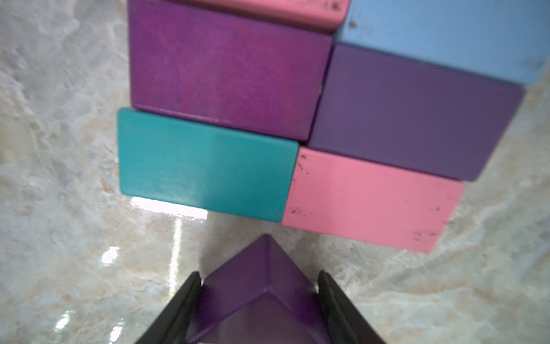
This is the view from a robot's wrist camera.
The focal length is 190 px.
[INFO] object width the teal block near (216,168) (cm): 2.9
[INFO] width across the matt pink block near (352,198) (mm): 29
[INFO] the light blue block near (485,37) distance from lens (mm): 55
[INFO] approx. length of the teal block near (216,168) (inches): 2.4
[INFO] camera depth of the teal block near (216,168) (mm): 69
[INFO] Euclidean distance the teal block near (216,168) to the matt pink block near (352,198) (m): 0.051
